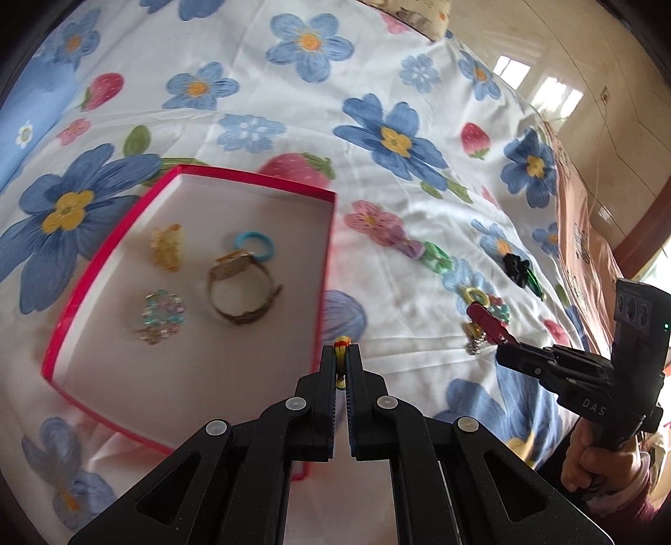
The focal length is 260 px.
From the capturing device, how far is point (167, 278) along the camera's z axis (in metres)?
0.21

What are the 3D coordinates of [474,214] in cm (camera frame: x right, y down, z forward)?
(28.9, -15.6, 48.8)

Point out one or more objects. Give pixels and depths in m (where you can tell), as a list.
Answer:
- beaded flower [161, 315]: 0.185 m
- watch [243, 289]: 0.226 m
- shallow red box [323, 260]: 0.269 m
- blue ring [252, 245]

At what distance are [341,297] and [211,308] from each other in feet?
0.39

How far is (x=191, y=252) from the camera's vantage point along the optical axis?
0.23m

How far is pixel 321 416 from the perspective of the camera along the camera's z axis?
2.94 inches

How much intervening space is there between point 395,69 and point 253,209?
0.49 m

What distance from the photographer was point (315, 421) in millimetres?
73

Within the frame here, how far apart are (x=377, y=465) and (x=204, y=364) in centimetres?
15.1

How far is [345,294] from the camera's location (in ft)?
0.84

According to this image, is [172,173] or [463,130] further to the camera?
[463,130]

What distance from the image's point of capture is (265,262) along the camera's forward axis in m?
0.25

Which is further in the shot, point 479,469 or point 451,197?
point 451,197

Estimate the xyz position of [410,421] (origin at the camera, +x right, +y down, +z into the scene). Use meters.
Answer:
(0.021, 0.039, 0.068)

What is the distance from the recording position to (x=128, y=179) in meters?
0.24

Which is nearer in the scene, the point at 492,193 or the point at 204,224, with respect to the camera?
the point at 204,224

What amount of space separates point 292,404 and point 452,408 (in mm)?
192

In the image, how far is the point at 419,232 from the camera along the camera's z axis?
357 millimetres
